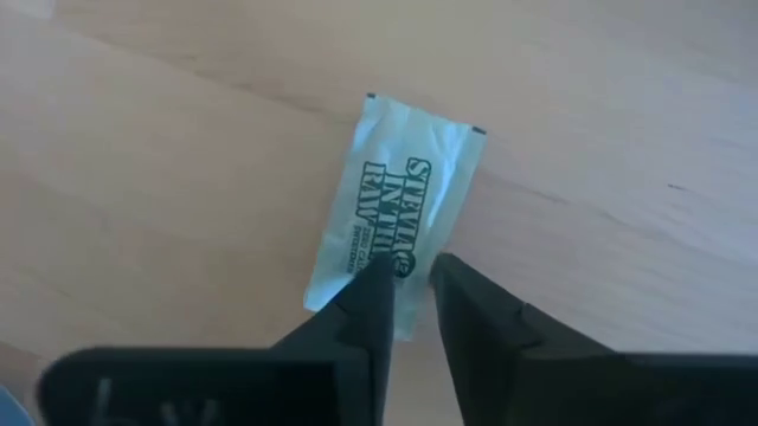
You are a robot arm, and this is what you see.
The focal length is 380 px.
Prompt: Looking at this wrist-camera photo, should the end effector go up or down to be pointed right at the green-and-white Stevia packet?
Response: Up.

